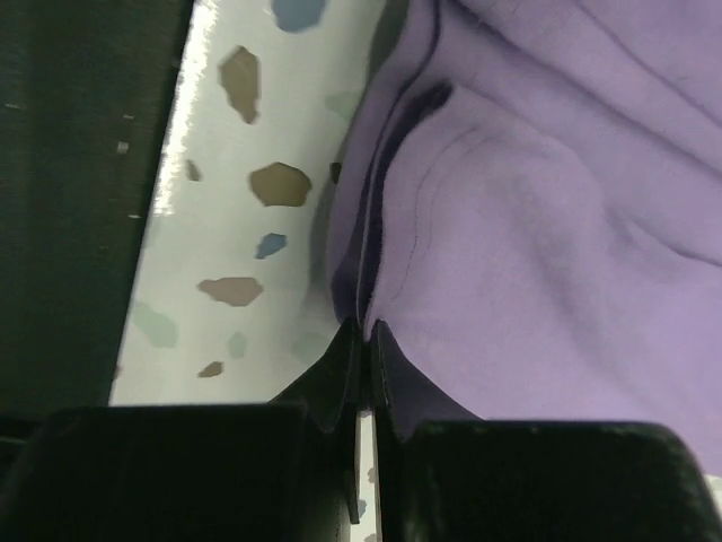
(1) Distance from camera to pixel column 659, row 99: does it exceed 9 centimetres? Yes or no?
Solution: Yes
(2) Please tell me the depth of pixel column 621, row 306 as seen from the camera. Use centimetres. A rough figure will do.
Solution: Roughly 17 centimetres
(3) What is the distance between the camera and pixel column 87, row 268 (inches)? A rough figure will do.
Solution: Roughly 5 inches
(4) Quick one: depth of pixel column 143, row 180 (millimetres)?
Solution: Roughly 131 millimetres
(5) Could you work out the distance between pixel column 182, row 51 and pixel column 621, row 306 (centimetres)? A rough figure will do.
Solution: Roughly 17 centimetres
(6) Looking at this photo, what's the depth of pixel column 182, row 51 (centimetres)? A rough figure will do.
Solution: Roughly 12 centimetres
